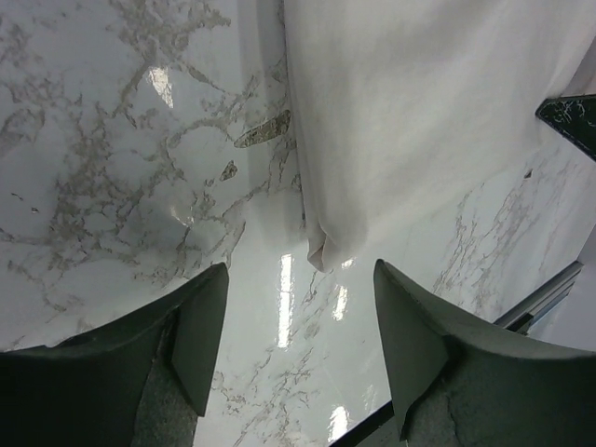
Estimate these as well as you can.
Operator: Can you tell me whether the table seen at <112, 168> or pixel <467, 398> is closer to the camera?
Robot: Pixel <467, 398>
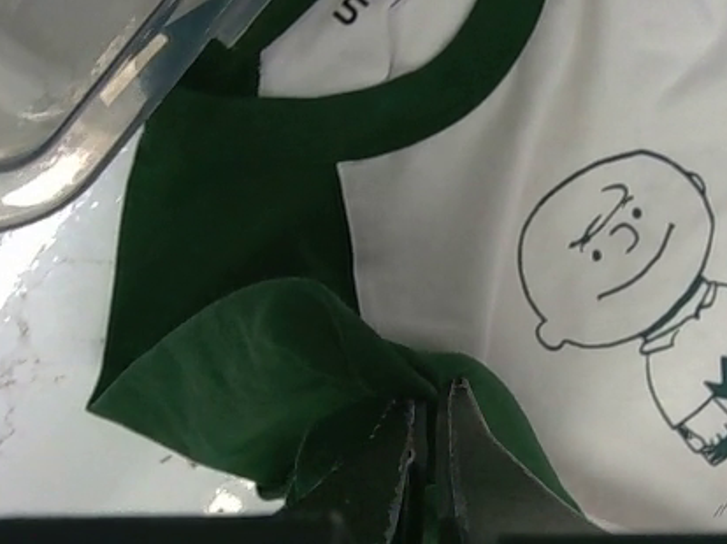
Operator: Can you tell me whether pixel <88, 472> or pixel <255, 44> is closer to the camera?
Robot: Pixel <255, 44>
